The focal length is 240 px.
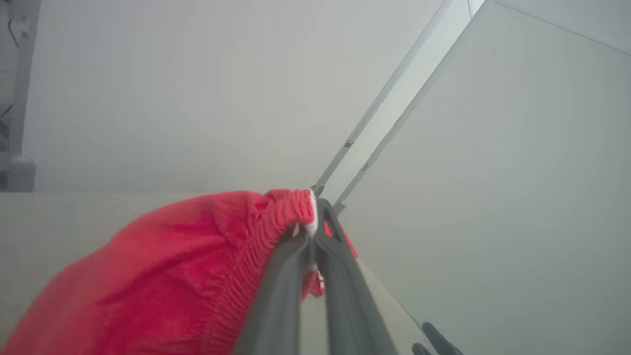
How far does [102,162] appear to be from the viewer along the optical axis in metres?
0.512

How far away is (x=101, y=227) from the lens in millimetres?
292

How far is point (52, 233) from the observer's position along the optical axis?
249mm

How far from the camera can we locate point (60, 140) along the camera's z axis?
43.9 centimetres

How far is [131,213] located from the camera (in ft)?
1.117

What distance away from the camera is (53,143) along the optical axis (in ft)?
1.436
